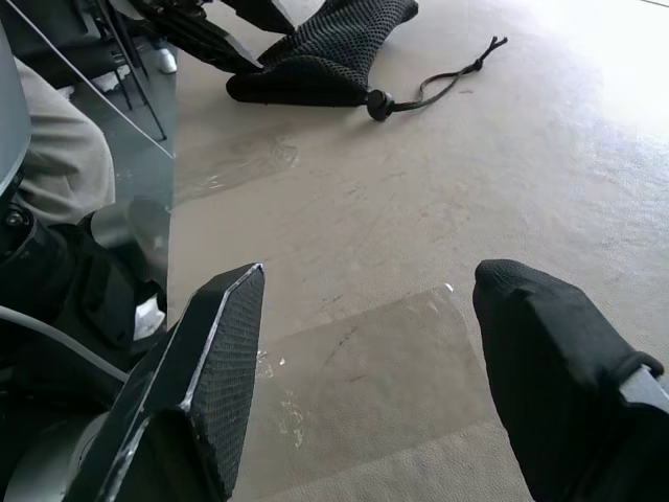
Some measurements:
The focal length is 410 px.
[INFO] pixel (269,235) range from camera: 18.3cm
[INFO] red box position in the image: not in frame
[INFO] camera-to-pouch at (323,58) distance: 26.8cm
